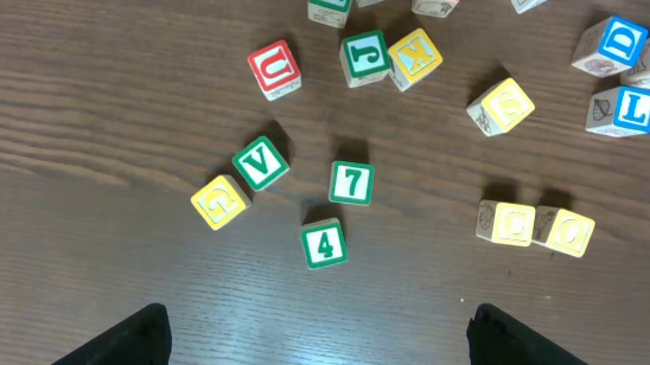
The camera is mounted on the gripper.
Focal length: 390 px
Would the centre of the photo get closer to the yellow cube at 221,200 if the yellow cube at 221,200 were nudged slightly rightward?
yes
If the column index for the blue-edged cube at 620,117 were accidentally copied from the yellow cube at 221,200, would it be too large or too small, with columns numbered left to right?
too small
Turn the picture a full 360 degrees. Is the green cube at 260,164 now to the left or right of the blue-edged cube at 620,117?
left
